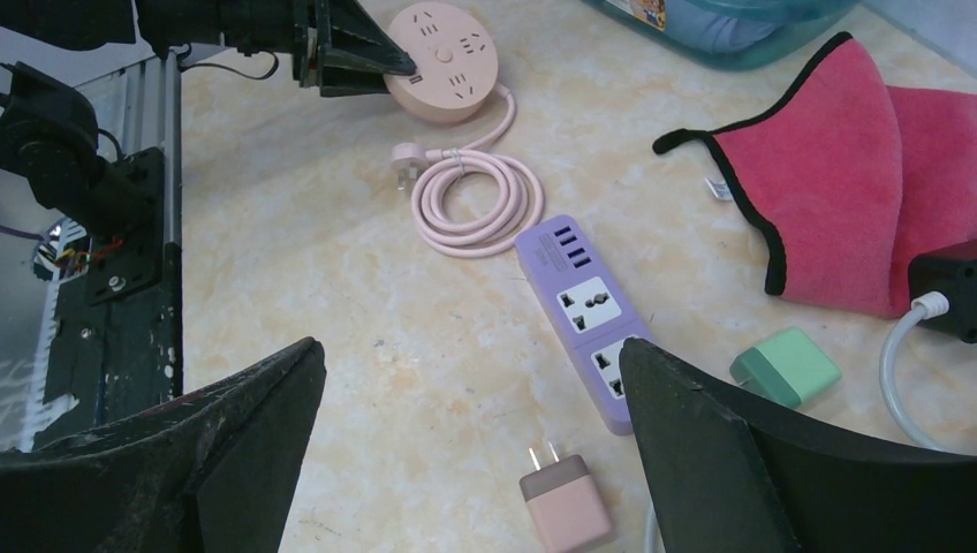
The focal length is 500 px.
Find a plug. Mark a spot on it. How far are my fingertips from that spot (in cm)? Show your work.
Where the fingertips would meet: pixel (475, 348), depth ≈ 14.9 cm
Plug: pixel (568, 512), depth ≈ 27.9 cm
Forward = object depth - fingertip depth = 27.9 - 14.9 = 13.0 cm
Right of the fingertips ≈ 4.9 cm
Down from the fingertips ≈ 11.0 cm
Straight-line distance = √(forward² + right² + down²) = √(13.0² + 4.9² + 11.0²) = 17.7 cm
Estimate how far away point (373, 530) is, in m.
0.319
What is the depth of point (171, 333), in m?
0.431
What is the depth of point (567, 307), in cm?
34.0
